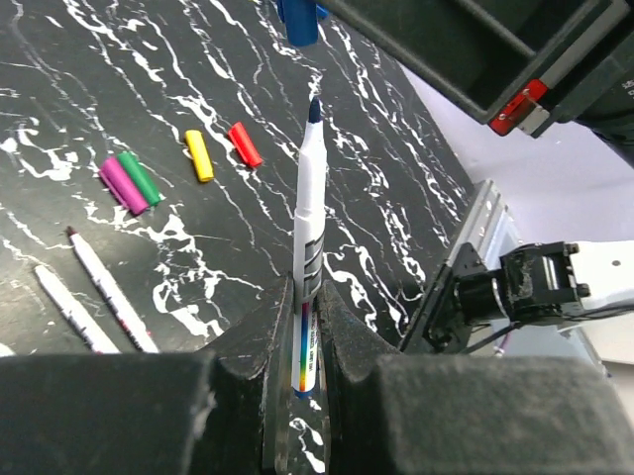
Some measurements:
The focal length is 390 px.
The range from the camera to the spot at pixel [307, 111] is 435 mm.
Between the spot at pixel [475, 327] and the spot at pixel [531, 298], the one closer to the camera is the spot at pixel [531, 298].
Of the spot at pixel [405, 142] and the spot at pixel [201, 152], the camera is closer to the spot at pixel [201, 152].
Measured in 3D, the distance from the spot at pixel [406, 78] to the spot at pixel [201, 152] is 432 mm.
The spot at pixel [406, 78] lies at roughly 621 mm from the camera.
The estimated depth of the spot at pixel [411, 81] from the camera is 629 mm.
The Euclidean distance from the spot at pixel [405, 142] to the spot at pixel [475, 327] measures 274 mm.
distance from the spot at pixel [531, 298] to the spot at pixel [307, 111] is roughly 319 mm
